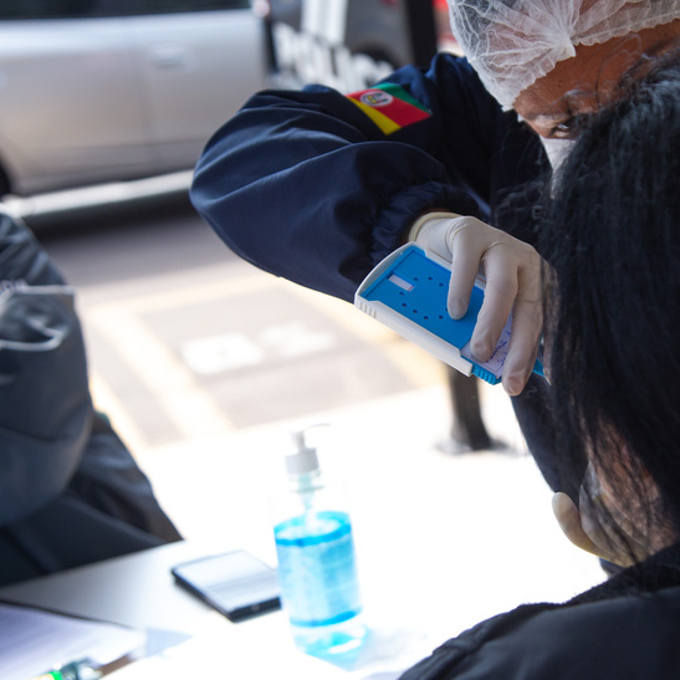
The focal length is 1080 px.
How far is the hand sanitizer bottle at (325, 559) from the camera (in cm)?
113.7
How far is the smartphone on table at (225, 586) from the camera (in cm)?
127.1
